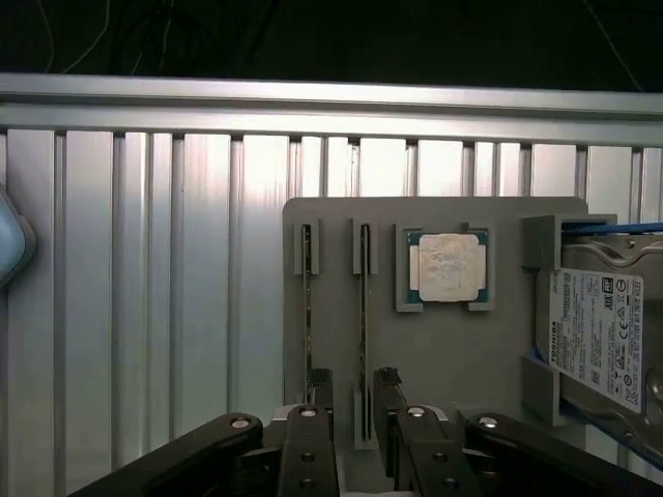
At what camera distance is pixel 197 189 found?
277mm

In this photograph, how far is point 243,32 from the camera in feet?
3.578

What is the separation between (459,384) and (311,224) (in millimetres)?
148

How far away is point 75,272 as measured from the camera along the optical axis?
0.275 metres

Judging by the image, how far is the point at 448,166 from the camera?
280mm

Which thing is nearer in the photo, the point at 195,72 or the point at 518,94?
the point at 518,94

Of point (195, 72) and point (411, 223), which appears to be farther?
point (195, 72)

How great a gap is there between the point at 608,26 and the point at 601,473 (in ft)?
4.781

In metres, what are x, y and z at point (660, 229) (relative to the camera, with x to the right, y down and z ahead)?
(0.147, -0.011, 0.179)

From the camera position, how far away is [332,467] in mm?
81

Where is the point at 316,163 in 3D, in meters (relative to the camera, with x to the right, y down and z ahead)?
(-0.009, -0.062, 0.279)

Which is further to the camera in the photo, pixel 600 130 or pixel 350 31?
pixel 350 31

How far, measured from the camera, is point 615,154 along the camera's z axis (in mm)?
283

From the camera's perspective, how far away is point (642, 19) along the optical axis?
3.749 ft

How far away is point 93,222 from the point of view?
0.902ft

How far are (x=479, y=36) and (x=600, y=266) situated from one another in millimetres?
1120

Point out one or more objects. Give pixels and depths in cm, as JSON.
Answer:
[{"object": "silver hard drive", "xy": [598, 332], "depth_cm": 20.7}, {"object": "processor chip", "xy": [448, 266], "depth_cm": 26.0}]

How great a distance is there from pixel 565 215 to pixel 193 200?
0.235 metres
